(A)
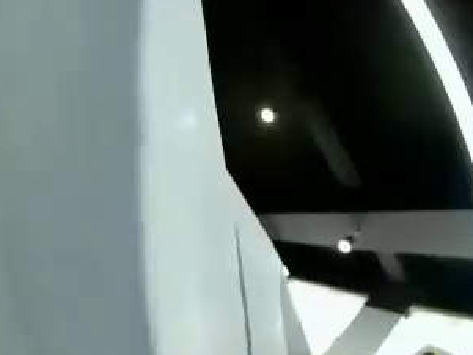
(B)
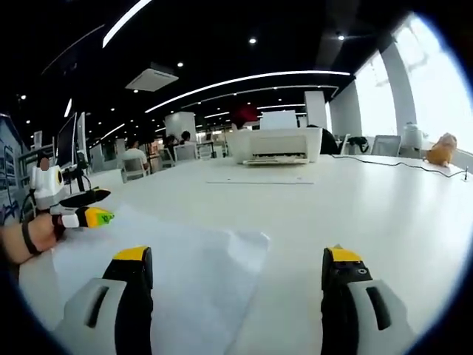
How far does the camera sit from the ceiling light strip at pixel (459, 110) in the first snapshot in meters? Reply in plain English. I'd say 1.52 m.
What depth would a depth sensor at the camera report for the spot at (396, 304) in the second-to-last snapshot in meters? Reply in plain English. The camera is 3.28 m from the spot at (396, 304) in the second-to-last snapshot.
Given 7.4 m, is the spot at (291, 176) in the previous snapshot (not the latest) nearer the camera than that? yes
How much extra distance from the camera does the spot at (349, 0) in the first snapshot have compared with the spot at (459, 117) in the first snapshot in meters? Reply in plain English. by 0.54 m
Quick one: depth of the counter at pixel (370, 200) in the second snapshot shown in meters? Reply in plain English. Somewhere near 0.20 m.
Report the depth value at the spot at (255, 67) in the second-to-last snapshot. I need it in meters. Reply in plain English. Looks like 3.18 m.
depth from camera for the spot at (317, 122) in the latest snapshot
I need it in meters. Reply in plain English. The spot at (317, 122) in the latest snapshot sits about 4.70 m away.
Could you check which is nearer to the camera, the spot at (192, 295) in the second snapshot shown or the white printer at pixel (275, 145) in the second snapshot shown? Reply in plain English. That's the spot at (192, 295) in the second snapshot shown.
